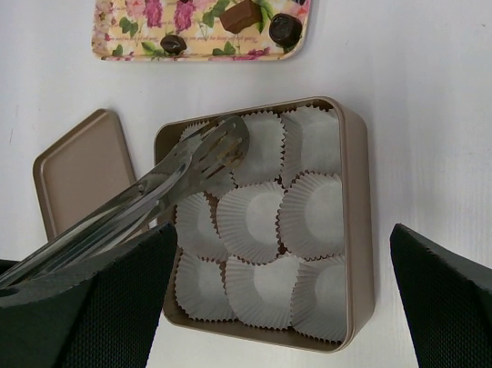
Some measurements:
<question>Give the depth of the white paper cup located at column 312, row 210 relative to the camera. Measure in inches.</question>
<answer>approximately 12.1 in</answer>
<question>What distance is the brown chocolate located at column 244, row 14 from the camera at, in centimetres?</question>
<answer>approximately 32.2 cm</answer>
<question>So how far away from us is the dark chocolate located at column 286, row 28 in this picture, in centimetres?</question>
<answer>approximately 30.4 cm</answer>
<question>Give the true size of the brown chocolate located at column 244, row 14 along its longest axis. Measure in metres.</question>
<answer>approximately 0.038 m</answer>
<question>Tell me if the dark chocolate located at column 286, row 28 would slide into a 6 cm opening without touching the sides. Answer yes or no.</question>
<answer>yes</answer>
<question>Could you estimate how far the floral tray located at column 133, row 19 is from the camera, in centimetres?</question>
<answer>approximately 41.5 cm</answer>
